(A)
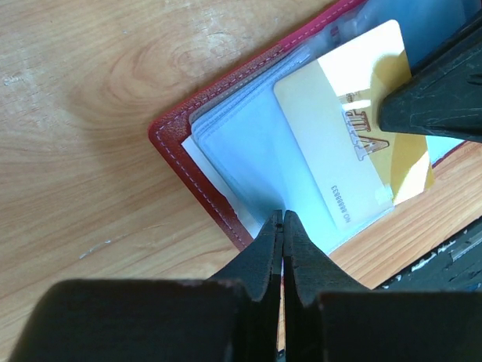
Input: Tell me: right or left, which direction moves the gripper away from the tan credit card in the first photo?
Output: left
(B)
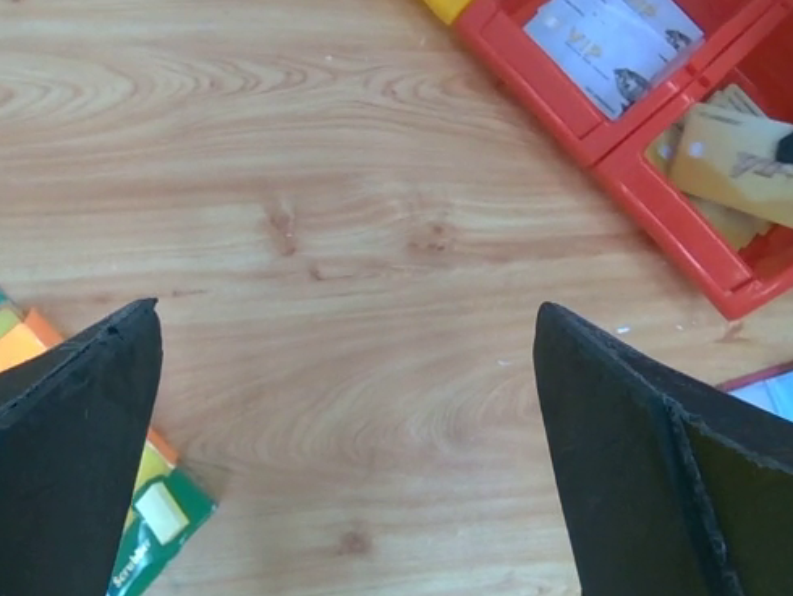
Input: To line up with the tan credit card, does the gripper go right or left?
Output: right
